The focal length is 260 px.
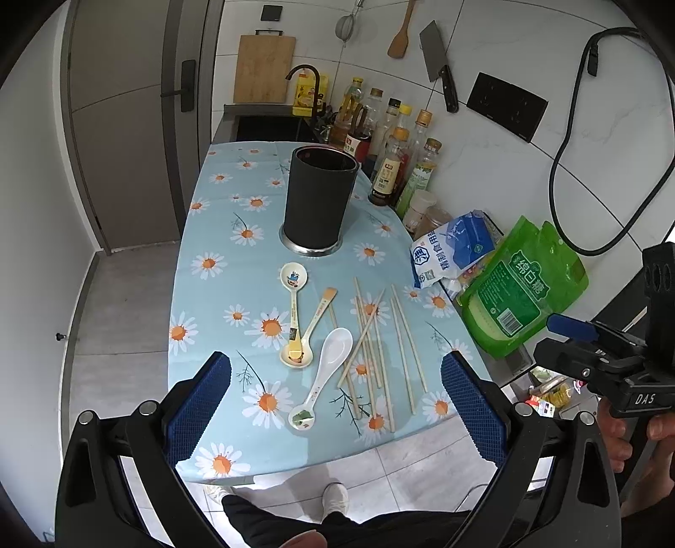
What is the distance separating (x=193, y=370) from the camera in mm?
279

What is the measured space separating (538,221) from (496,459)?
1.339ft

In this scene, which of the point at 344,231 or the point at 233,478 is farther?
the point at 344,231

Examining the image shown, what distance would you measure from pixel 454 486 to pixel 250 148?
1.695 m

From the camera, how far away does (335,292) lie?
406 millimetres

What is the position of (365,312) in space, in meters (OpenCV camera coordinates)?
(0.040, 0.048, 0.396)

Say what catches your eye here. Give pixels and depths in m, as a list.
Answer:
- green bag (523, 287): 0.331 m
- blue-white bag (454, 249): 0.447 m
- daisy tablecloth (220, 270): 0.391 m
- tall black utensil holder (319, 198): 0.378 m

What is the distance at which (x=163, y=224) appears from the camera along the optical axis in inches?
54.00

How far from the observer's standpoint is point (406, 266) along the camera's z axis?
1.612 feet

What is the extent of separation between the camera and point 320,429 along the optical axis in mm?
271

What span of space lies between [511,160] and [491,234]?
14.4 cm

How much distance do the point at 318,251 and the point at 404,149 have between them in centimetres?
31.2

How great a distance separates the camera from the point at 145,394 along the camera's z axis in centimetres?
90.7

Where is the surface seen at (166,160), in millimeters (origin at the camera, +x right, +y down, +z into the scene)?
(-943, -663, 1075)

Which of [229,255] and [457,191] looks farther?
[457,191]

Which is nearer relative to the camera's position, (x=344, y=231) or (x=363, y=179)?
(x=344, y=231)

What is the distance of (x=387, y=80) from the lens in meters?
0.637

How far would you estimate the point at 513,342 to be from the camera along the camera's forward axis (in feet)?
1.158
